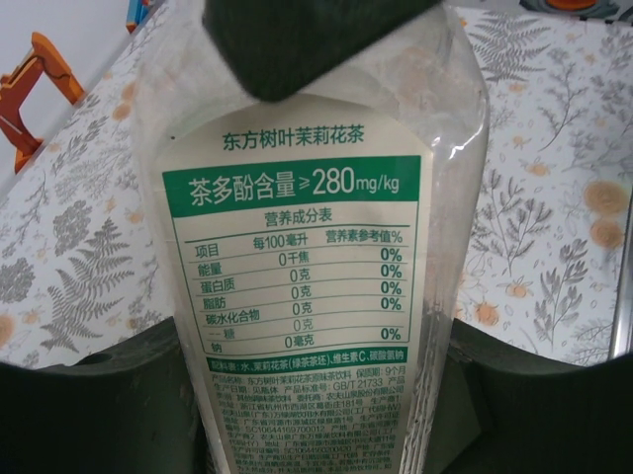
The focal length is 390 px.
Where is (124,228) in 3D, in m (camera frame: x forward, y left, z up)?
(0.459, 0.225, 0.011)

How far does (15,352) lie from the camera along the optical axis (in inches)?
16.23

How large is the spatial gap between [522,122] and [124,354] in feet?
1.564

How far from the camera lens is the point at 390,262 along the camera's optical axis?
0.222ft

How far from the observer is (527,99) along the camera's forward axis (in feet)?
1.470

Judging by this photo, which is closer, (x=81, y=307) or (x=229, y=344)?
(x=229, y=344)

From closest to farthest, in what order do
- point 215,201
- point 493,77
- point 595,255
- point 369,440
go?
1. point 215,201
2. point 369,440
3. point 595,255
4. point 493,77

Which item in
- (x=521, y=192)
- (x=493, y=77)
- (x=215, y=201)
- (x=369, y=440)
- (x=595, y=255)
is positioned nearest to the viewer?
(x=215, y=201)

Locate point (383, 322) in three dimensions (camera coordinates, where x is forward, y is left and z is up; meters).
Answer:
(0.072, -0.013, -0.016)

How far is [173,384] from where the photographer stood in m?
0.075

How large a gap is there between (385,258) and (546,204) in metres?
0.394

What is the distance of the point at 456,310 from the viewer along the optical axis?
1.177ft

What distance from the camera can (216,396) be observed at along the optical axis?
77 mm

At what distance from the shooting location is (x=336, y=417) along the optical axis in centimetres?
7.9

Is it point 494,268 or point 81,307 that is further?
point 81,307

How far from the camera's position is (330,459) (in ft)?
0.270

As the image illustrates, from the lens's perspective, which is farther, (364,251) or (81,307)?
(81,307)

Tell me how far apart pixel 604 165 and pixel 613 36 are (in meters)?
0.195

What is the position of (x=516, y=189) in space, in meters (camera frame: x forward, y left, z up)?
(0.402, -0.213, 0.051)

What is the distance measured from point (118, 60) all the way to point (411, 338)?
68.3cm

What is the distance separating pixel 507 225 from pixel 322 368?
1.212ft

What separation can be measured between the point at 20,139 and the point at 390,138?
665mm

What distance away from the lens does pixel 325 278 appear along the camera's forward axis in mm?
68
